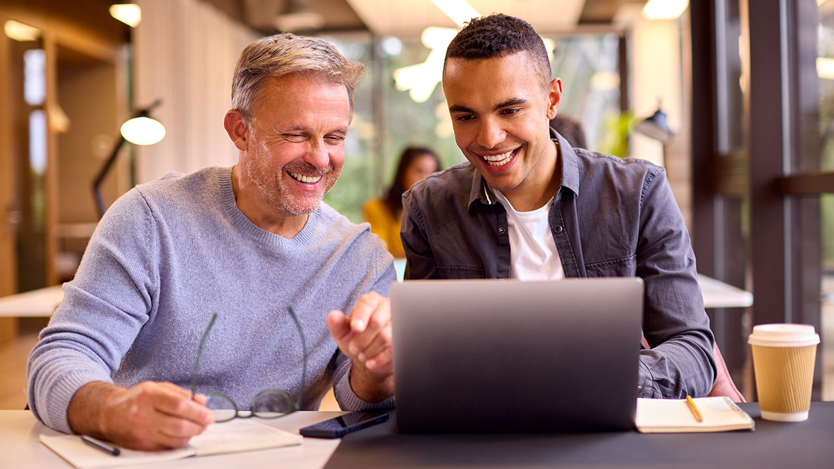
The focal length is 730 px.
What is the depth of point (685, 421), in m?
1.15
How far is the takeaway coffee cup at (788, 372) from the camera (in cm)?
114.6
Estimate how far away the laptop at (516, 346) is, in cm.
103.3
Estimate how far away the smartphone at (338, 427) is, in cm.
118.0
